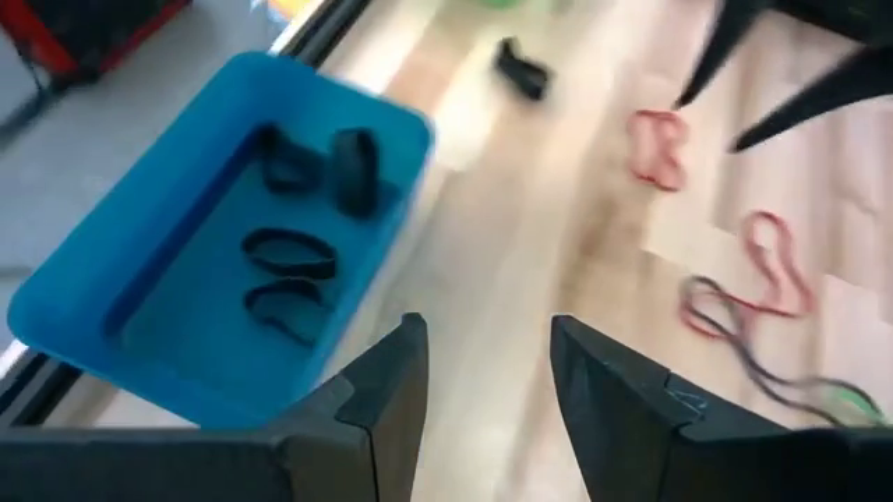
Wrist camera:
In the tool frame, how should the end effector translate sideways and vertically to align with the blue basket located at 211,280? Left: 15.1 cm; down: 4.9 cm
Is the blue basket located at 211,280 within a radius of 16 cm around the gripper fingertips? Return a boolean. False
